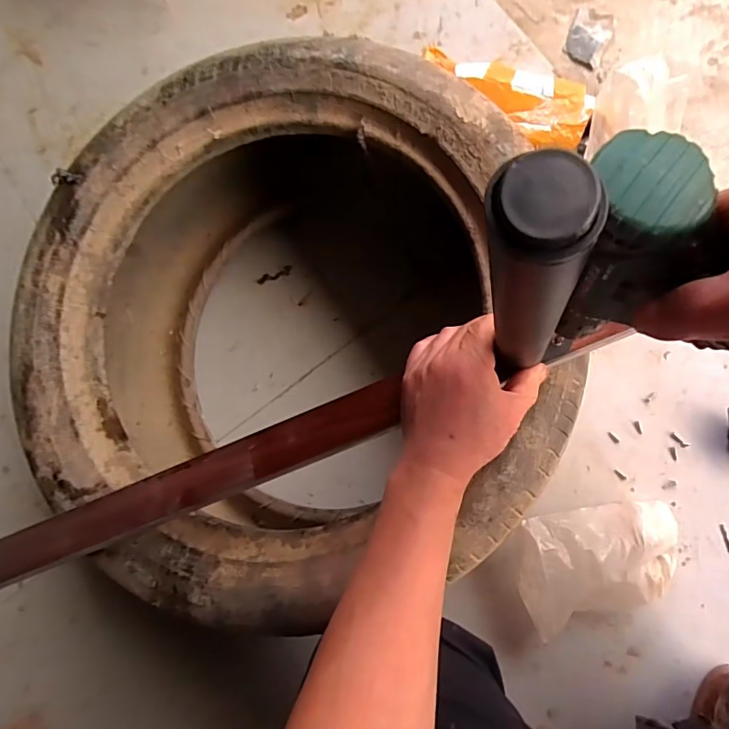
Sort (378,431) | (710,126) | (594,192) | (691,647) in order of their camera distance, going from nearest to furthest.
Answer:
(594,192), (378,431), (691,647), (710,126)

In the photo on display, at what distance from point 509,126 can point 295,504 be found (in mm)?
525

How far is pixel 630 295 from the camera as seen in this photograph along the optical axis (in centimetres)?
22.6

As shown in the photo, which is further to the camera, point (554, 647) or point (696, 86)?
point (696, 86)

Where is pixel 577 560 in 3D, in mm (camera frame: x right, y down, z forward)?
(244, 225, 518)

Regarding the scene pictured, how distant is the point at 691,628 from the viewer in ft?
1.763

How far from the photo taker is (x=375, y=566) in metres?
0.308

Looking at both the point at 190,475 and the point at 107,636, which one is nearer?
the point at 190,475

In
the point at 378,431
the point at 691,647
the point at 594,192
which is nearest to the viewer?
the point at 594,192

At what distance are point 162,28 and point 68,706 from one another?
108.2 cm

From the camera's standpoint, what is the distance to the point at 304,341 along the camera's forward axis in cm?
76.8

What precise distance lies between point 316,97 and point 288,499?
496mm

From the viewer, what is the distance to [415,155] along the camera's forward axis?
0.519 meters

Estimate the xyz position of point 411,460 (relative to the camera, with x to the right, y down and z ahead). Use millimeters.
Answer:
(36, 70, 345)

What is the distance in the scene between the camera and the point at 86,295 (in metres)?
0.600

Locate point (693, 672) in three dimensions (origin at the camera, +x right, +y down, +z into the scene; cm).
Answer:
(40.2, 37.8, 52.7)

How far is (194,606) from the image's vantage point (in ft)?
1.579

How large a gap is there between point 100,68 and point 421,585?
1.010 meters

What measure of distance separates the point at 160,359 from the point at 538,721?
730mm

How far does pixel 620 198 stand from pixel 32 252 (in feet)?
2.043

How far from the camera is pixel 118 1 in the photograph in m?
0.946

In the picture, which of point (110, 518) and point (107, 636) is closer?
point (110, 518)

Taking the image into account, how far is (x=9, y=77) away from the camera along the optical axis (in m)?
0.992
